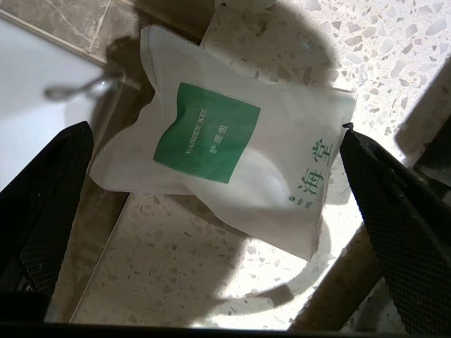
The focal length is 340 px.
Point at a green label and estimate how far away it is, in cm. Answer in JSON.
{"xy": [196, 146], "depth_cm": 13.2}
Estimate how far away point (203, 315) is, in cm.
16.7
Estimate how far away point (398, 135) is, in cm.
13.9
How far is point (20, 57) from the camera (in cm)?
37.9
